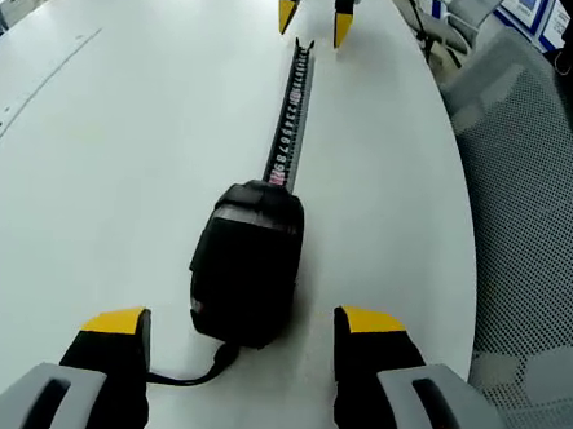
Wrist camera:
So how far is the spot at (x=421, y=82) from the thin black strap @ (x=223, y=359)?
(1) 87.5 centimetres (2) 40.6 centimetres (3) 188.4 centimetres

2

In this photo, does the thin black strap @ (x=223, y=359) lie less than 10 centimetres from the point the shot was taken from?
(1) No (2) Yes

1

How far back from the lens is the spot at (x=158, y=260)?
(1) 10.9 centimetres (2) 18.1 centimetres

2

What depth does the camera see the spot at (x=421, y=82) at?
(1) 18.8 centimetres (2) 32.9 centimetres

2

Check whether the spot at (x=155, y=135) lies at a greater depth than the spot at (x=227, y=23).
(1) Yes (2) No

2

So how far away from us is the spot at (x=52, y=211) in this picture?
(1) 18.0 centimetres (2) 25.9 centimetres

1

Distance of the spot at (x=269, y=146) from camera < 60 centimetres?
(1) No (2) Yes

2

